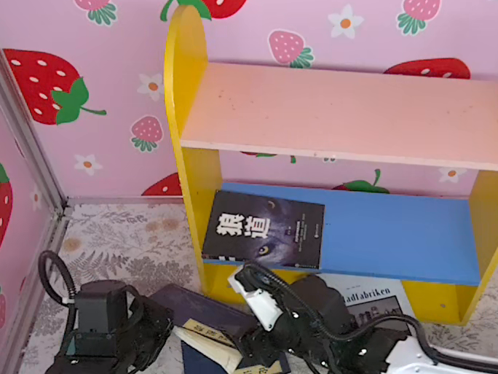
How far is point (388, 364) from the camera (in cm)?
60.3
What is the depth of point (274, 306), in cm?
71.5
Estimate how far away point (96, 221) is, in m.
1.208
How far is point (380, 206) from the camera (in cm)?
102.5
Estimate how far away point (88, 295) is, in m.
0.656
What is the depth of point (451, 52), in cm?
100.8
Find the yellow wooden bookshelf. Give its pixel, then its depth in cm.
(213, 110), 79.3 cm
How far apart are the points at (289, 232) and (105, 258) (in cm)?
43.0
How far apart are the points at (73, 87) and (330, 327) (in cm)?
76.2
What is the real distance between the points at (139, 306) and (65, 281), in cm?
14.2
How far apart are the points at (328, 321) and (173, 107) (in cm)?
34.9
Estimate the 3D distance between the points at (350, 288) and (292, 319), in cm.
38.6
